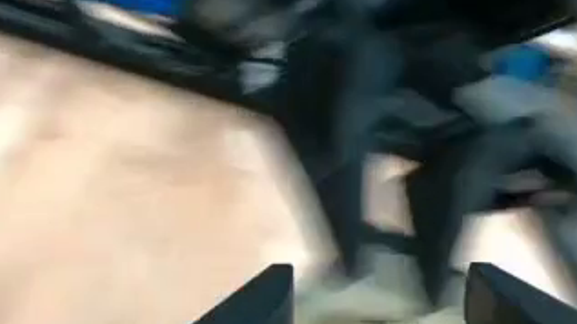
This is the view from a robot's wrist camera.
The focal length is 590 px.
How far is the spot at 177,277 from where the picture was taken? Answer in inches. Round it. Leave out the unit.
15
Give an estimate of the distance between the spot at 42,108 and the spot at 102,233. Answer in inches. Round it. Leave out the unit.
6
please estimate depth for the spot at 232,53
Answer in inches. Round it. Leave out the unit.
9
Which is nearer in depth, the spot at 110,102 or the spot at 508,35?
spot at 508,35
Measure the straight-line distance from the spot at 426,17 to the spot at 232,53. Answer in inches. Round it. Leave out the unit.
3
I want to know how far the spot at 426,17 is from the camera. Answer in inches. Round it. Leave out the unit.
9
Is it the case that the spot at 102,233 is closer to the camera than the spot at 42,108? Reply YES or NO.
YES
